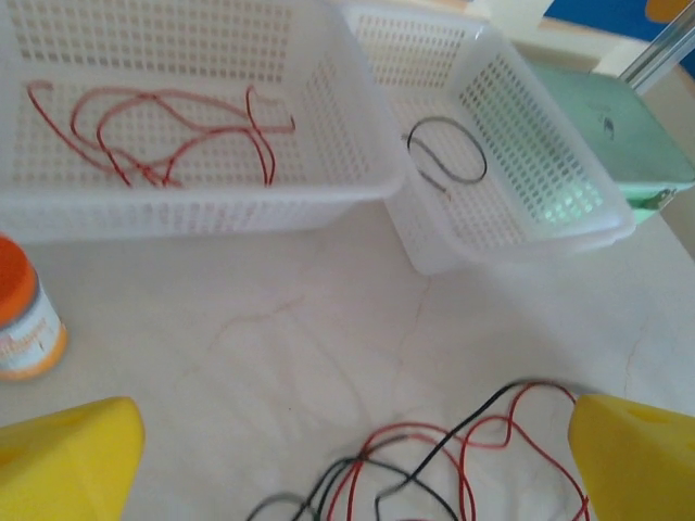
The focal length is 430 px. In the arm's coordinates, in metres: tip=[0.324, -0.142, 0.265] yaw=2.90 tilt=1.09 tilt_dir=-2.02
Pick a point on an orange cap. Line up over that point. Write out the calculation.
Orange cap: pixel (17, 277)
Going straight down, the gripper lands at: (226, 507)
Offset right in the picture ≈ -0.131 m
Offset up in the picture ≈ 0.091 m
Picture right, in the arm's axes = (cos(yaw), sin(yaw)) = (cos(2.90), sin(2.90)) = (-0.971, 0.239)
Picture up, in the arm's axes = (-sin(yaw), cos(yaw)) = (-0.239, -0.971)
Move = offset right * picture right + offset up * picture up = -0.131 * (-0.971, 0.239) + 0.091 * (-0.239, -0.971) = (0.105, -0.120) m
New position = tip + move = (0.324, -0.142) + (0.105, -0.120) = (0.429, -0.262) m
Distance to move = sqrt(0.105^2 + (-0.120)^2) = 0.159 m
Already lined up (within 0.02 m)? 0.159 >= 0.02, so no
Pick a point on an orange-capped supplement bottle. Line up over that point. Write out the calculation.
Orange-capped supplement bottle: pixel (33, 330)
Going straight down, the gripper lands at: (226, 507)
Offset right in the picture ≈ -0.128 m
Offset up in the picture ≈ 0.080 m
Picture right, in the arm's axes = (cos(yaw), sin(yaw)) = (cos(2.90), sin(2.90)) = (-0.971, 0.239)
Picture up, in the arm's axes = (-sin(yaw), cos(yaw)) = (-0.239, -0.971)
Move = offset right * picture right + offset up * picture up = -0.128 * (-0.971, 0.239) + 0.080 * (-0.239, -0.971) = (0.105, -0.108) m
New position = tip + move = (0.324, -0.142) + (0.105, -0.108) = (0.429, -0.250) m
Distance to move = sqrt(0.105^2 + (-0.108)^2) = 0.151 m
Already lined up (within 0.02 m)? 0.151 >= 0.02, so no
